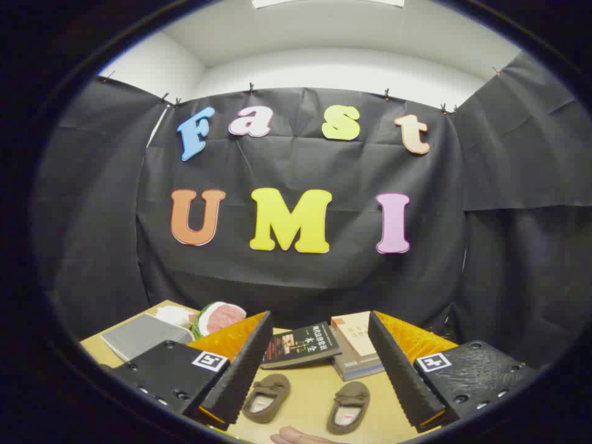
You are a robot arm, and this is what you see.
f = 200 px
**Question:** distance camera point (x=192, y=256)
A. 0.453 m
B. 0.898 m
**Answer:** B

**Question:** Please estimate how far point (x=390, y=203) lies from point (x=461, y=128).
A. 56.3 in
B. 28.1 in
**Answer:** B

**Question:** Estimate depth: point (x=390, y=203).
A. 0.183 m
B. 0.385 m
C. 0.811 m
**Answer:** C

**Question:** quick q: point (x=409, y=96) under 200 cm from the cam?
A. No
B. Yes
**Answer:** B

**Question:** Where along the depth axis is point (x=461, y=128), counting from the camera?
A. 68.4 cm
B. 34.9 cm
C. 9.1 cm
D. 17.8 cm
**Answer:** A

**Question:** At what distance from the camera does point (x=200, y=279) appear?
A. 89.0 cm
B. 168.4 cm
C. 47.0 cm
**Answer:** A

